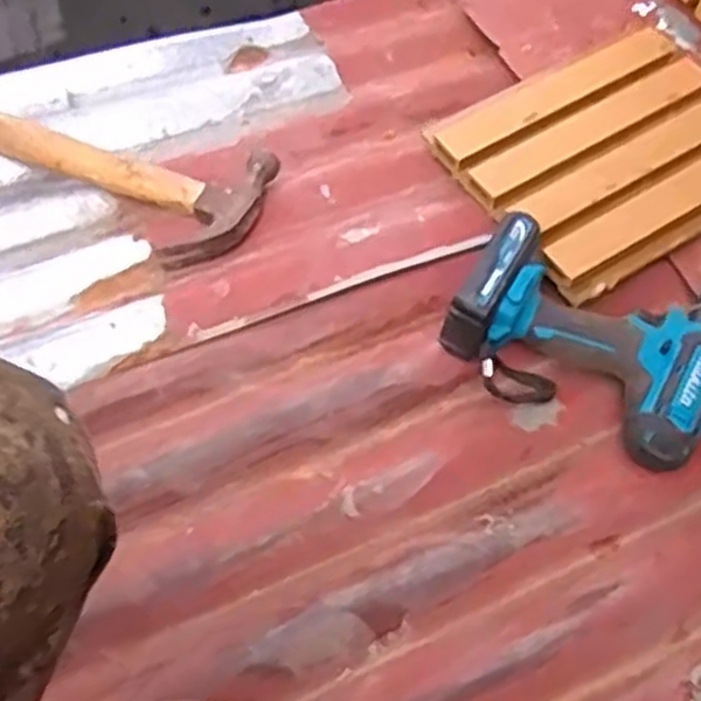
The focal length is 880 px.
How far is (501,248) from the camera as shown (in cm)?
66.2

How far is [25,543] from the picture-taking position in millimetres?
258

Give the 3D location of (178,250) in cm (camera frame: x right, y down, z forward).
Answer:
(-14.2, -8.2, 72.8)

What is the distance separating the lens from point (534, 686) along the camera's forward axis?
59.2cm

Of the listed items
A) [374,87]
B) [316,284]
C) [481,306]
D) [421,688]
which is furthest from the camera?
[374,87]

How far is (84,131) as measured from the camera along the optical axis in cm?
83.4

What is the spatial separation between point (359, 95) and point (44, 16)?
4.905 feet

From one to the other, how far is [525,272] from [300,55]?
1.209ft

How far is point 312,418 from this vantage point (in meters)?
0.681

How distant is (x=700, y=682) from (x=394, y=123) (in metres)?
0.533

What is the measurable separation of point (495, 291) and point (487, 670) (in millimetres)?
266

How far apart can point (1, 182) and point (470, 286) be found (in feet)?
1.466

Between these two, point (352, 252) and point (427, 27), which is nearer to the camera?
point (352, 252)

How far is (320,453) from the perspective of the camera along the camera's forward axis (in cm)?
66.9

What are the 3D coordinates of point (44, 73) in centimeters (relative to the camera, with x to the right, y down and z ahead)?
(-29.0, -26.4, 84.4)

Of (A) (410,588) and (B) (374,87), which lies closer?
(A) (410,588)

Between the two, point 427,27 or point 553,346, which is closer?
point 553,346

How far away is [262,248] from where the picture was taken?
0.743m

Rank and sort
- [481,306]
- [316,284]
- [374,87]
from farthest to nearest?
[374,87]
[316,284]
[481,306]

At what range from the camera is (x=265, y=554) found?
0.635 metres

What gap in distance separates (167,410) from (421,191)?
290 millimetres

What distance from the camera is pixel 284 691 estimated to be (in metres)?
0.580

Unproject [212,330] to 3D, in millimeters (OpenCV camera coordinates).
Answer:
(-111, -16, 708)
